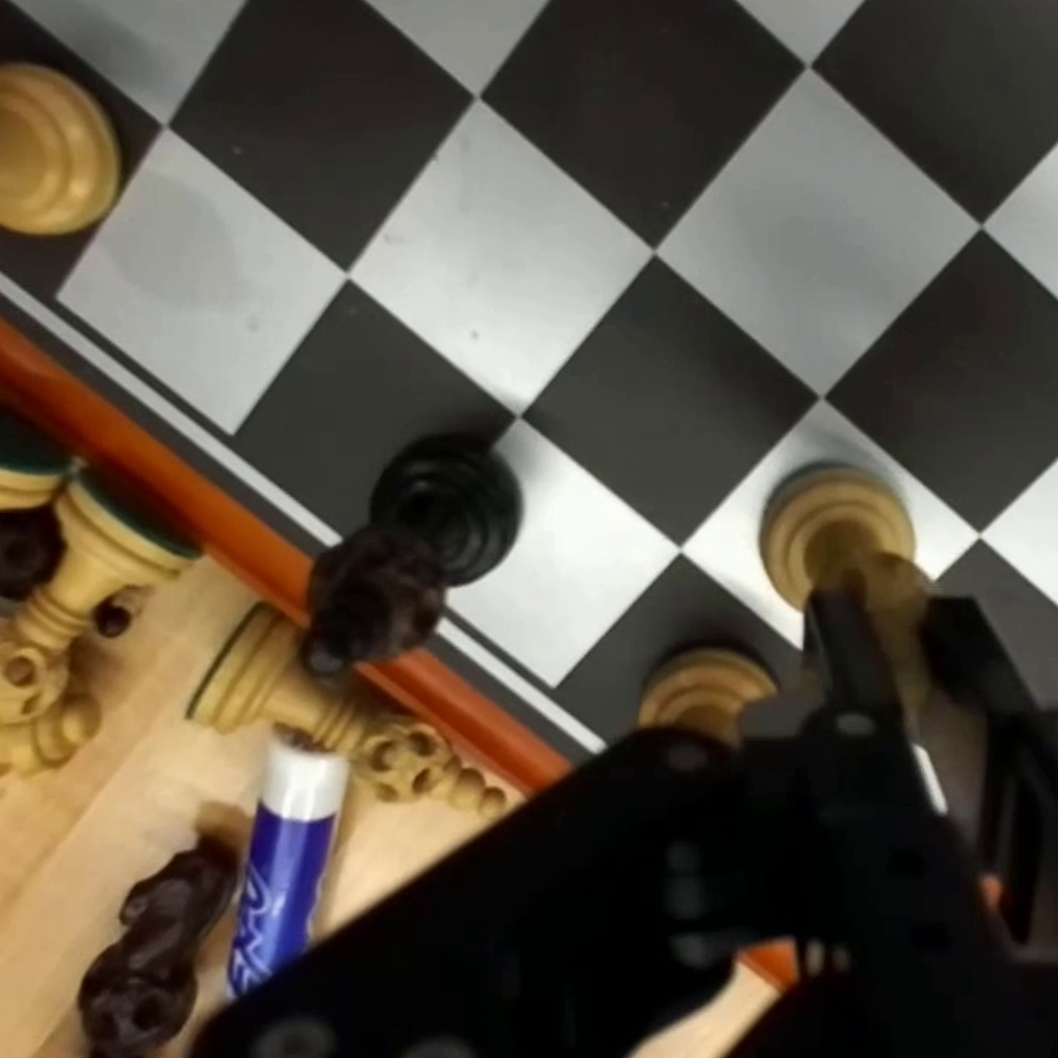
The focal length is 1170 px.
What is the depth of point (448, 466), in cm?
21.3
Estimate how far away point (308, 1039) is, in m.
0.082
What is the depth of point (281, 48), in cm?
19.8
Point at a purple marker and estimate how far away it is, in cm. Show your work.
Pixel: (306, 775)
Edge pixels: (248, 860), (323, 875)
Size in pixels = sqrt((323 - 248)^2 + (875 - 860)^2) = 76 px
Real size ≈ 1.7 cm
Depth = focal length * real size / size in pixels = 1170 * 1.7 / 76 = 26.2 cm
